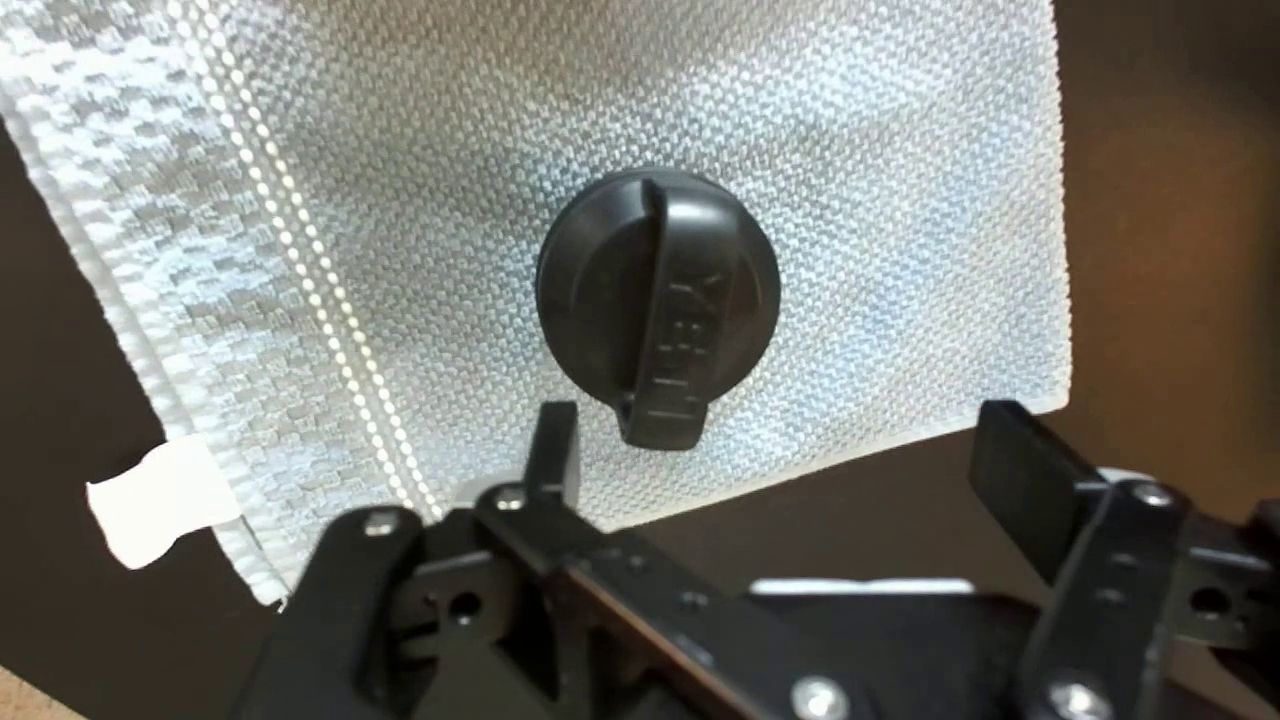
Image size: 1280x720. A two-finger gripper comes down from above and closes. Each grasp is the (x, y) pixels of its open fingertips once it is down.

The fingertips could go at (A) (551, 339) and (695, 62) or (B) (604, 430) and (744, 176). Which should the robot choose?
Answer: B

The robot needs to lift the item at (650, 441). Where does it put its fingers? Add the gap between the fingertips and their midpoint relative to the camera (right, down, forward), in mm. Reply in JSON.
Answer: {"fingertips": [[571, 198], [745, 404]], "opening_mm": 84, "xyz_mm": [6, -16, 219]}

